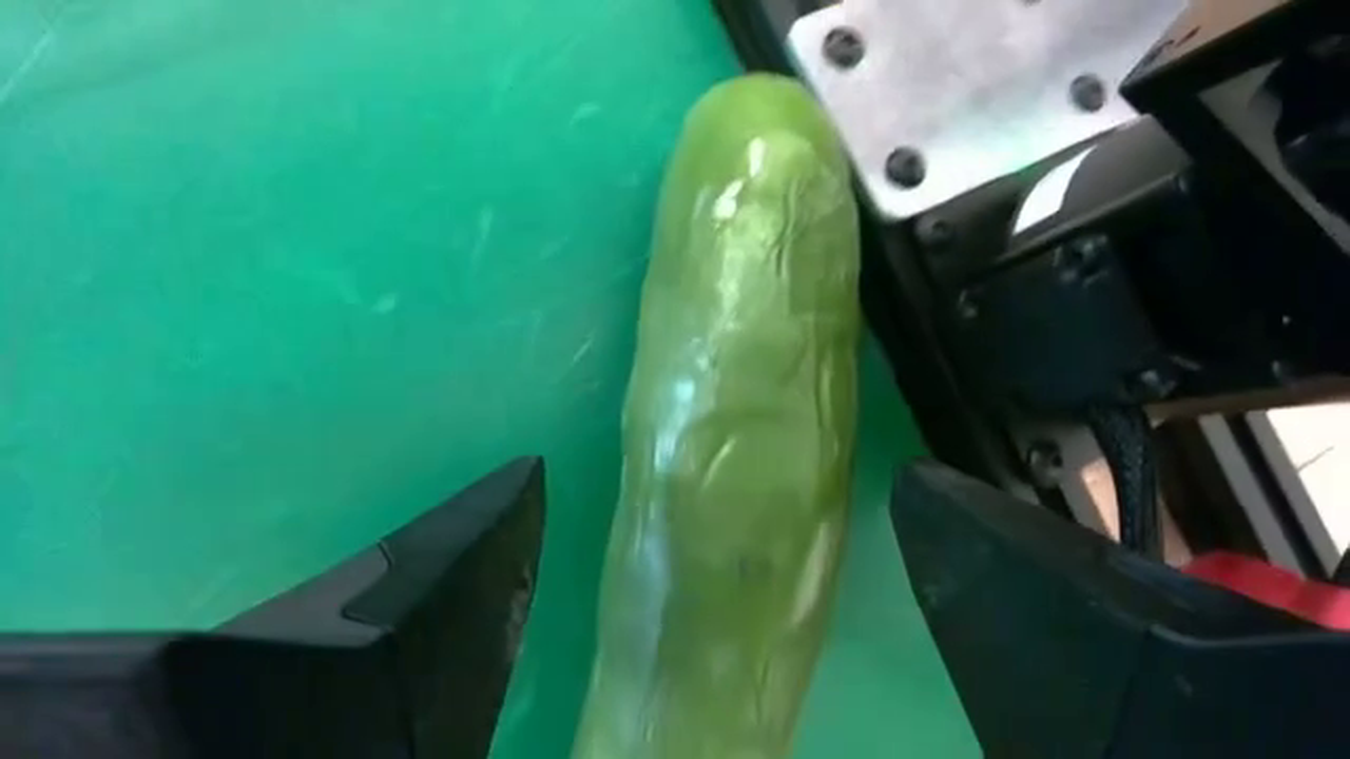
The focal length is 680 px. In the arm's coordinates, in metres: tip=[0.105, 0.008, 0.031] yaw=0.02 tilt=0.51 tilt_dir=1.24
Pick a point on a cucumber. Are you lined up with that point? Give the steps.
Cucumber: at (709, 656)
Where the gripper would land: (682, 485)
Error right in the image ≈ -0.004 m
Error up in the image ≈ -0.027 m
Image right, in the arm's axes = (cos(yaw), sin(yaw)) = (cos(0.02), sin(0.02)) = (1.000, 0.020)
Image up, in the arm's axes = (-sin(yaw), cos(yaw)) = (-0.020, 1.000)
Move = error right × image right + error up × image up = -0.004 × (1.000, 0.020) + (-0.027) × (-0.020, 1.000) = (-0.003, -0.027) m
New position = tip + move = (0.105, 0.008) + (-0.003, -0.027) = (0.102, -0.019) m
Length of the move = √((-0.003)² + (-0.027)²) = 0.027 m
Lined up (within 0.02 m)? 0.027 ≥ 0.02, so no
